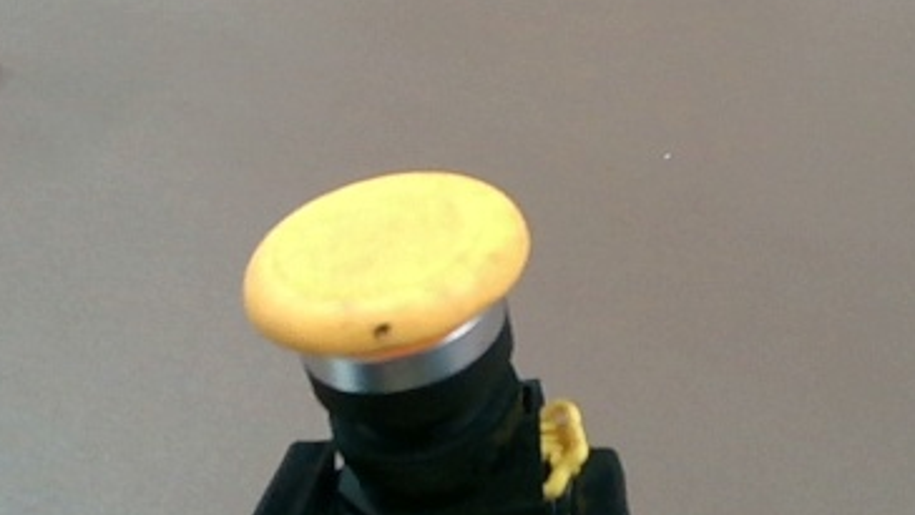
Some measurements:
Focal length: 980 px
### How far should the jaws open to grab the orange cap (cm)? A rough figure will do.
About 4 centimeters across.

### Depth to the orange cap, please. I need it in cm. A rough figure will do.
13 centimeters from the camera.

